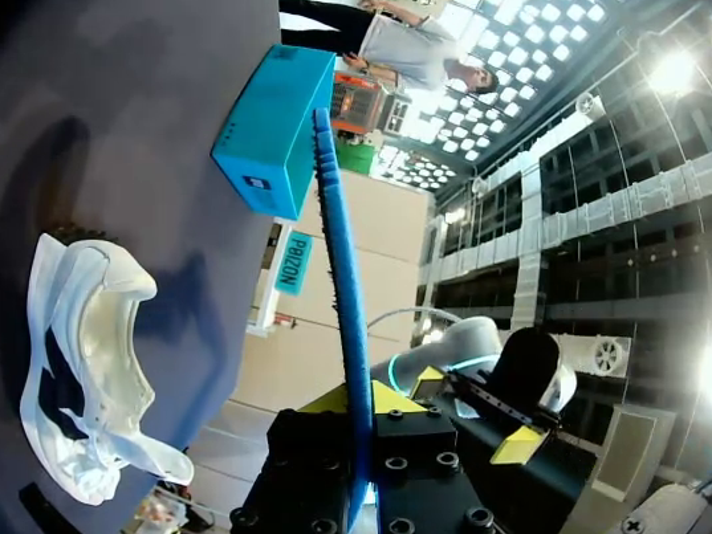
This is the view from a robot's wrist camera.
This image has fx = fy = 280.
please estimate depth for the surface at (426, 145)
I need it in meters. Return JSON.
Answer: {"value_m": 6.291}
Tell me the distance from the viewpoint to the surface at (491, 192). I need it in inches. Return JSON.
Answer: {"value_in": 242.4}
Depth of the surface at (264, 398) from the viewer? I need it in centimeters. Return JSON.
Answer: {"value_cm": 201.2}
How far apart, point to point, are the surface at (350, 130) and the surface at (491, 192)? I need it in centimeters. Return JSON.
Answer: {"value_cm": 424.5}
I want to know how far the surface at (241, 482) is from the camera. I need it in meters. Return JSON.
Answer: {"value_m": 1.796}
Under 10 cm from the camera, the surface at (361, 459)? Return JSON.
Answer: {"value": true}
